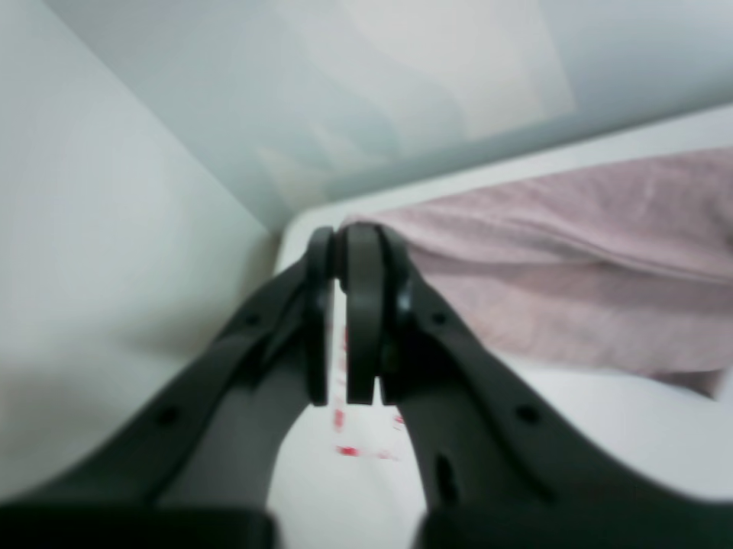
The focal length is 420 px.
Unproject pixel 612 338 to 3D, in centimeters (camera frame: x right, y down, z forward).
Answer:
(22.3, 5.9, 38.3)

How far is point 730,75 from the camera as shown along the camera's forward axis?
1.577ft

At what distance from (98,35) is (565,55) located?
554mm

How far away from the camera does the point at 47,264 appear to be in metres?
0.460

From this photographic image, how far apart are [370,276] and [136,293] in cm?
55.6

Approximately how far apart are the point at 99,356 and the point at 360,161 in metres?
0.444

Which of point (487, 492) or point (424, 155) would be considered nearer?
point (487, 492)

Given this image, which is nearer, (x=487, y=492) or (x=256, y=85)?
(x=487, y=492)

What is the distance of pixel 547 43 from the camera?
468mm

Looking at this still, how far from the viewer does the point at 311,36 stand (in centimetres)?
47.7

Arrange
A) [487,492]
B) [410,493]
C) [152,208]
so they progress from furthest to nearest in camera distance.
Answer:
1. [152,208]
2. [410,493]
3. [487,492]

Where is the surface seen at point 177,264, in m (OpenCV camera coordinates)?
(-0.285, -0.015, 0.615)

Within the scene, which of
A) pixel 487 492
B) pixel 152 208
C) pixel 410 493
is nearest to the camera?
pixel 487 492

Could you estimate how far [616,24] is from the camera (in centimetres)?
44.5

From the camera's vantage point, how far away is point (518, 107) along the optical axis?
538mm

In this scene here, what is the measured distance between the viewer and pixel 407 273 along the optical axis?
97 millimetres

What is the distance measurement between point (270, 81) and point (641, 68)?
44.1cm

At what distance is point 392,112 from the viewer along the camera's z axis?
558 mm

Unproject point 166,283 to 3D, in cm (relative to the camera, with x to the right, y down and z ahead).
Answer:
(-29.3, 1.3, 59.4)

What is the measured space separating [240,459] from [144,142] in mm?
628

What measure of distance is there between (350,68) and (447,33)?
120 millimetres

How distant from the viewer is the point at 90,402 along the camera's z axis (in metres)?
0.491

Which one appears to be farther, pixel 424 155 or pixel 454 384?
pixel 424 155
